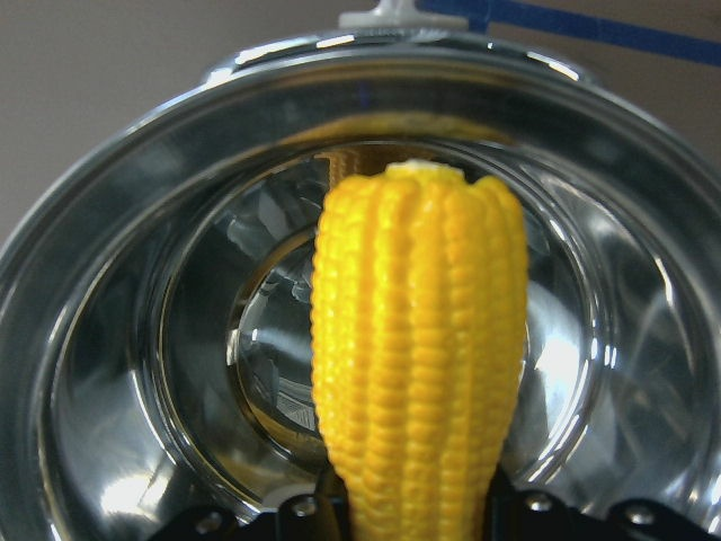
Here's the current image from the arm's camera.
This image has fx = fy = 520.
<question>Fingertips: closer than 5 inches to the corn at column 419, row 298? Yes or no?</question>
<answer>yes</answer>
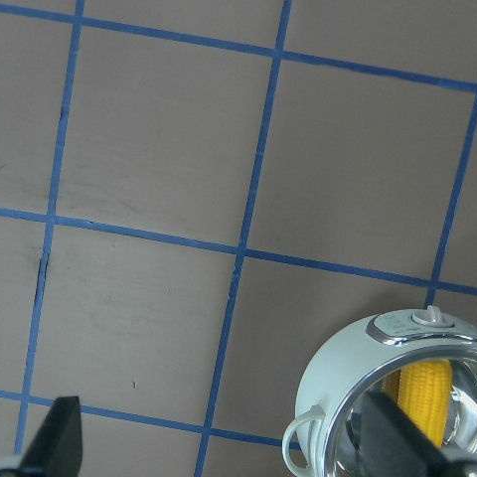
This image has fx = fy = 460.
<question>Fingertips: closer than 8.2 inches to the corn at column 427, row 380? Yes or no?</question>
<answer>no</answer>
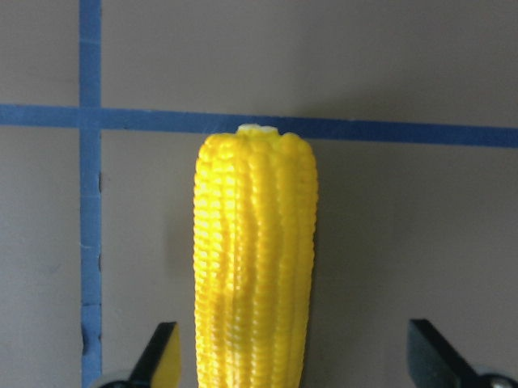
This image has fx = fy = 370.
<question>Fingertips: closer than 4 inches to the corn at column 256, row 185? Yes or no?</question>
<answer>yes</answer>
